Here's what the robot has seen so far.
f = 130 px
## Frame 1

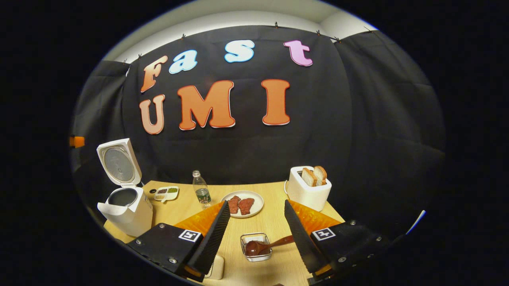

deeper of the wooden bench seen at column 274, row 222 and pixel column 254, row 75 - pixel column 254, row 75
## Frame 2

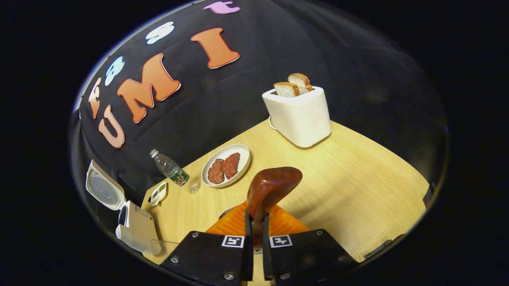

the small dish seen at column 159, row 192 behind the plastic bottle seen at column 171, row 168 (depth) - 159 mm
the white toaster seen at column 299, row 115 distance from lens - 272 mm
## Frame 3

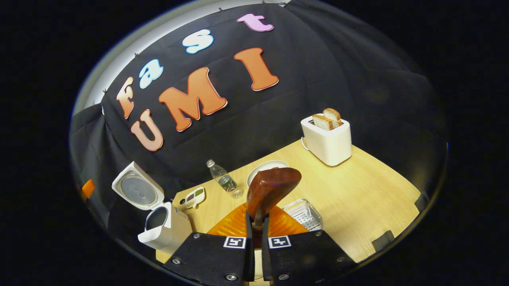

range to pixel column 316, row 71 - 596 mm
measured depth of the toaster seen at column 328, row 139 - 364 mm
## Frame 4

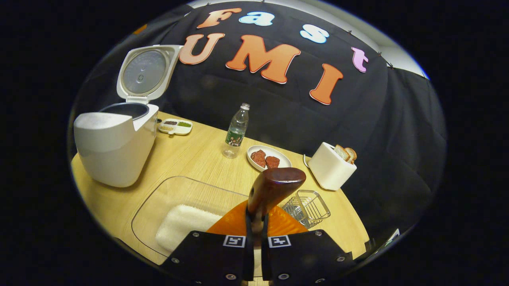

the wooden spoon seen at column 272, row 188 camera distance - 76 mm
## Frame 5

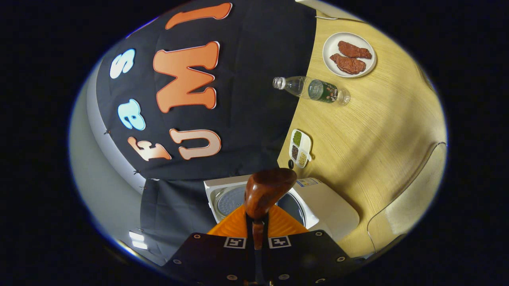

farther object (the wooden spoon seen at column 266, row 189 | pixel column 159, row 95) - pixel column 159, row 95
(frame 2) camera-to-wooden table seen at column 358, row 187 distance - 179 mm
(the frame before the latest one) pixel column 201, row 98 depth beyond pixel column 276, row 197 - 600 mm
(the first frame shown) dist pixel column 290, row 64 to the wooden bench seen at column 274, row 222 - 960 mm
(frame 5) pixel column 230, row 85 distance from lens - 503 mm
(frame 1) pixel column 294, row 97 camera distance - 691 mm
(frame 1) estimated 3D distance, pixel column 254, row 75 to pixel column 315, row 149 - 653 mm
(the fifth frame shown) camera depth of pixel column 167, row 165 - 755 mm
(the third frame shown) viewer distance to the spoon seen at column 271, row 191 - 77 mm
